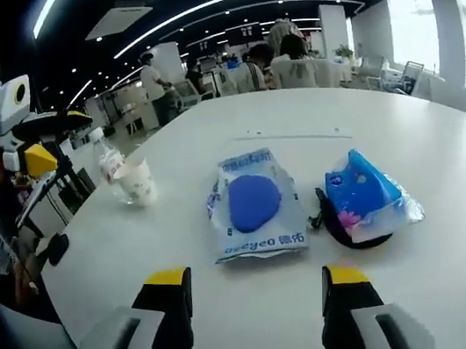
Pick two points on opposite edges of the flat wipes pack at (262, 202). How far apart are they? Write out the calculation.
Real size: about 12.5 cm
Edge pixels: (208, 213), (298, 196)
Apparent size = sqrt((298 - 208)^2 + (213 - 196)^2) = 92 px
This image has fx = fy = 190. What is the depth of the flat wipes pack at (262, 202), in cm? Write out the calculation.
Depth = focal length * real size / apparent size = 190 * 12.5 / 92 = 25.8 cm
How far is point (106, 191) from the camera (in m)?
0.410
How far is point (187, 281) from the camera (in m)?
0.085
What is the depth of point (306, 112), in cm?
53.3
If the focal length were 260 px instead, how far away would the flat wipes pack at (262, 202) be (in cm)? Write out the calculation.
Depth = focal length * real size / apparent size = 260 * 12.5 / 92 = 35.3 cm
